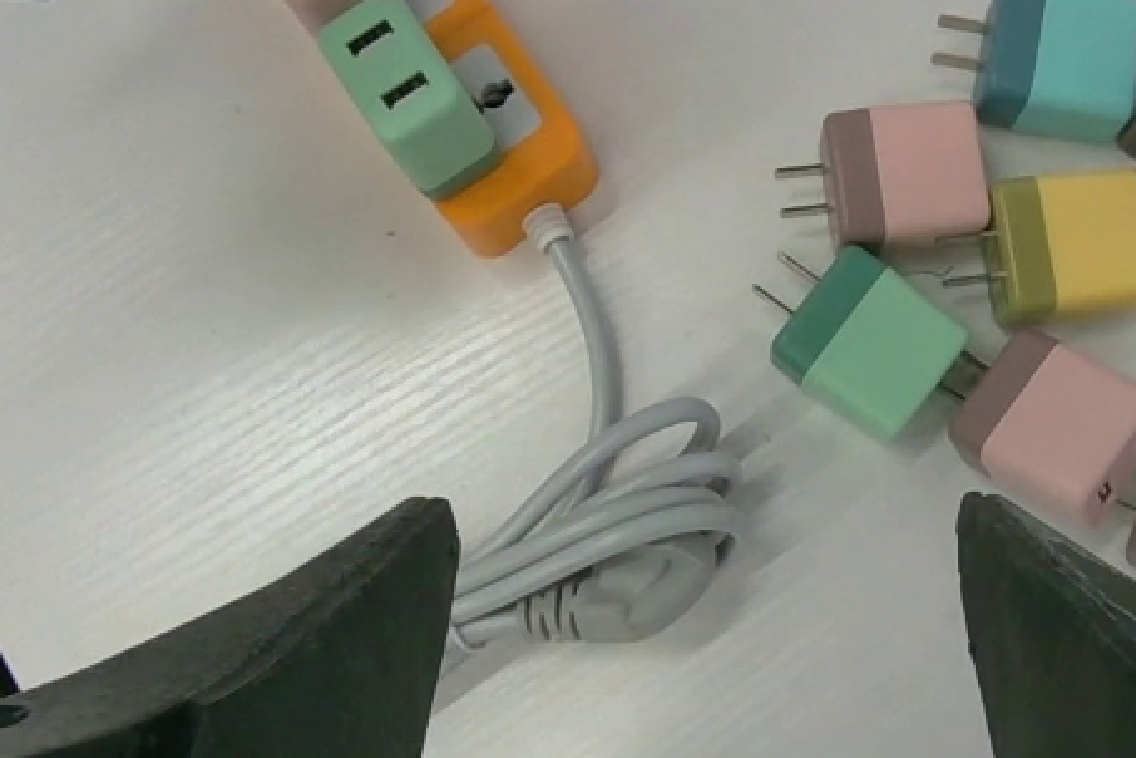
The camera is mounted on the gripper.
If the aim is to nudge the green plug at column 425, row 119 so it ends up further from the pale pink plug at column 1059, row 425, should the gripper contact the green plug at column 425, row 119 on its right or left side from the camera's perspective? Right.
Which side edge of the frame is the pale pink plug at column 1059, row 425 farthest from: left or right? Left.
